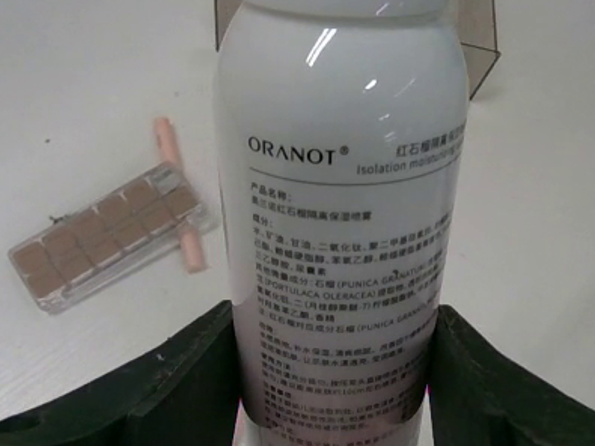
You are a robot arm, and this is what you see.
### How far are the surface at [274, 65] and the surface at [178, 148] from each other? No need to be exact.
Around 411 millimeters

### Estimate how far the surface at [387, 30] lies from the surface at [255, 15] in the physical scene. No need to be exact.
Around 19 millimeters

### What depth does the camera see the surface at [442, 104] at? No need to be exact.
Around 84 millimeters

### Of the two, the surface at [125, 372] and the surface at [178, 148], which is closest to the camera?
The surface at [125, 372]

### Range to the surface at [387, 30]? No need to be exact.
Around 79 millimeters

### Say the depth of the surface at [274, 65]. No need to be exact.
Around 81 millimeters

